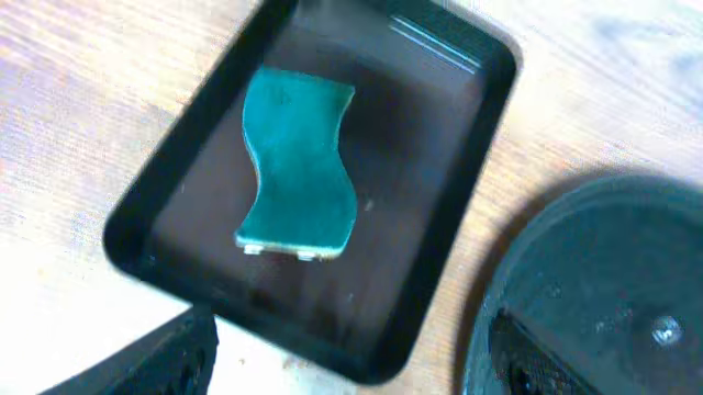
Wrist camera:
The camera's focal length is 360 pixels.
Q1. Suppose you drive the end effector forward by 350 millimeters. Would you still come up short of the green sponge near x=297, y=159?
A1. No

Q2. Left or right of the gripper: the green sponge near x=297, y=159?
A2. Left

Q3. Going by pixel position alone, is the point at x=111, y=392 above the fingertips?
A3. No

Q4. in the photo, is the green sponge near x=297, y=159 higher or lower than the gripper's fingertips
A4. Higher

